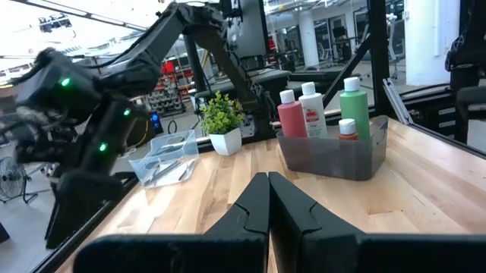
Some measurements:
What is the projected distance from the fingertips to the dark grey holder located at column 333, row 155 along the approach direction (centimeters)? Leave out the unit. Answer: 32
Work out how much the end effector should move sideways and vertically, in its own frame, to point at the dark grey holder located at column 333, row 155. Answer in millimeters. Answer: right: 150, down: 126
